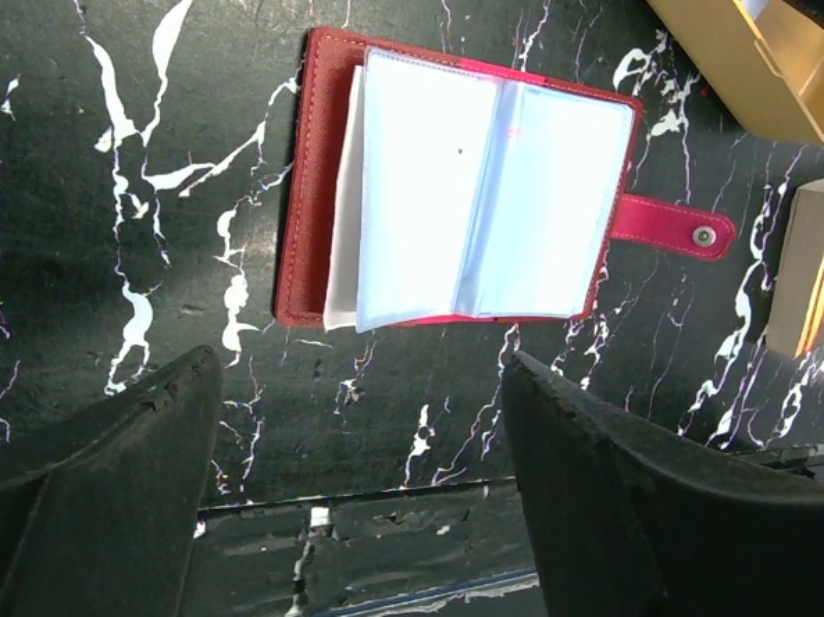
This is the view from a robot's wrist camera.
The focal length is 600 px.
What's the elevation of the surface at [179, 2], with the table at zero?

~0.0 inches

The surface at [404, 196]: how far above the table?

~0.7 inches

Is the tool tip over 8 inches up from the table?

no

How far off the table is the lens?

~7.9 inches

